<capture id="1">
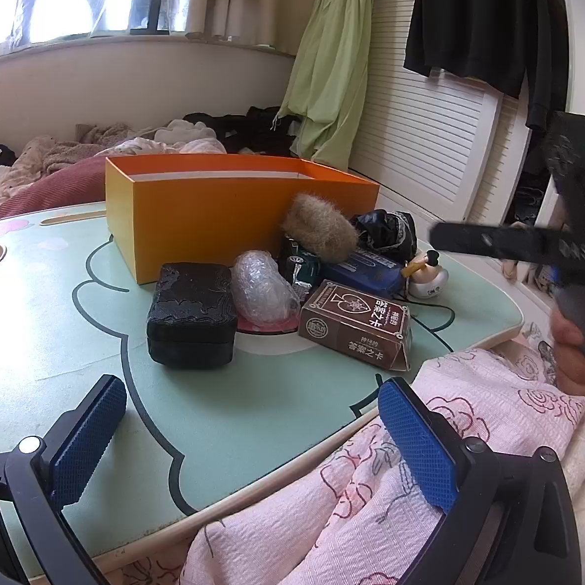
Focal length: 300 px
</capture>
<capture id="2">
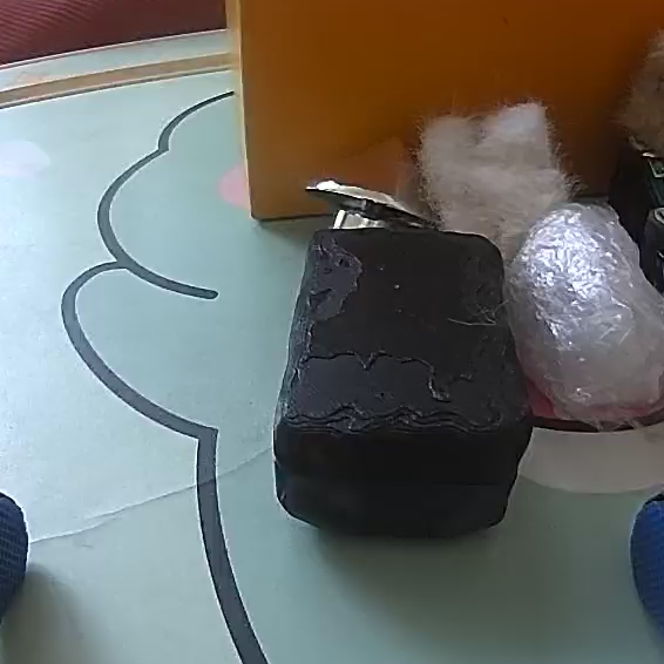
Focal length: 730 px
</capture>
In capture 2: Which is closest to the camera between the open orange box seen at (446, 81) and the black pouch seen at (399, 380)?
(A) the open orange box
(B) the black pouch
(B) the black pouch
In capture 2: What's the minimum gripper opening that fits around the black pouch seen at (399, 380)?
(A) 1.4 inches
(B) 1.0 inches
(A) 1.4 inches
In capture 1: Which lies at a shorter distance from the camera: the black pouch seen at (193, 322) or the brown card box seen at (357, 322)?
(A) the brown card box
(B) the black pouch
(B) the black pouch
